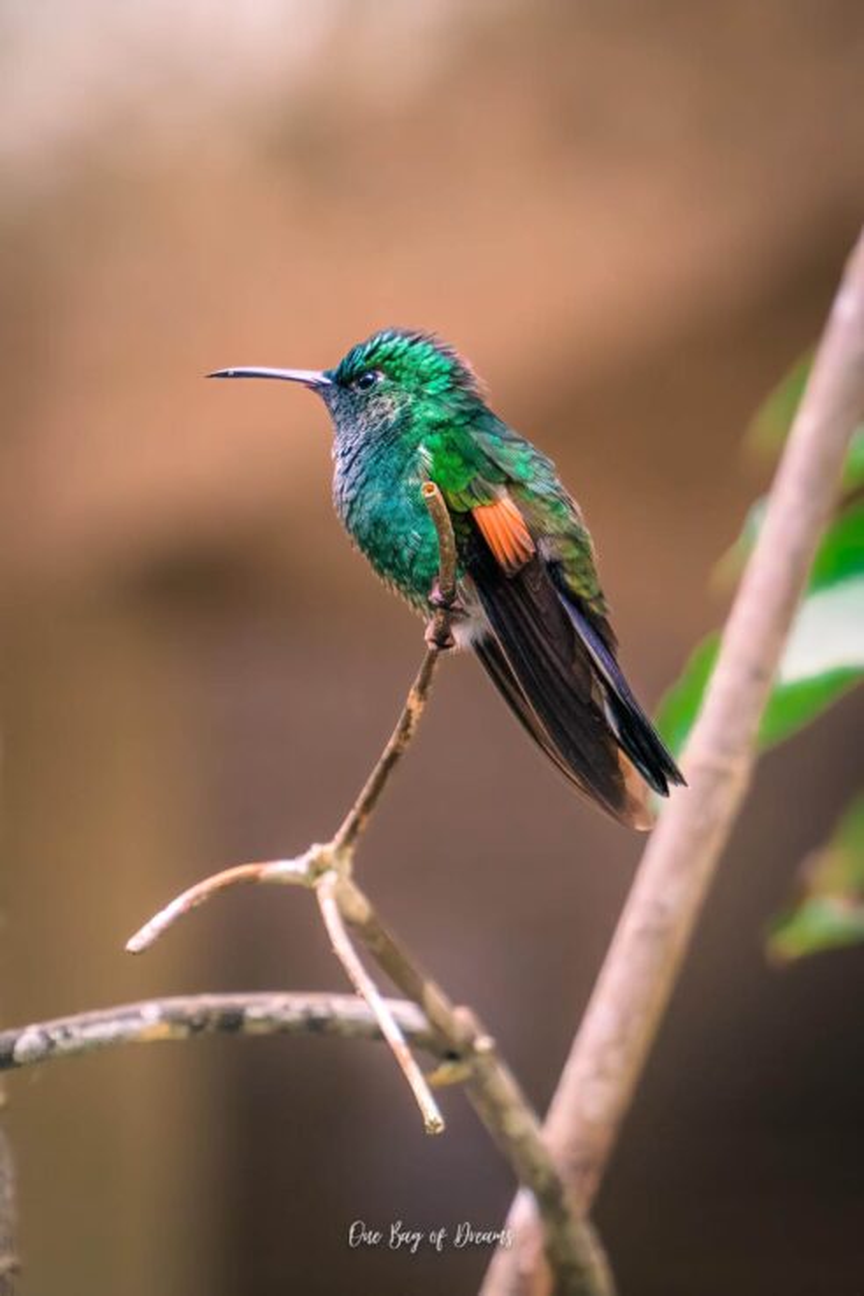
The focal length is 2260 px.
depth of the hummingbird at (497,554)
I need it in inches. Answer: 13 in
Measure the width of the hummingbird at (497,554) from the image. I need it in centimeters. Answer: 3 cm
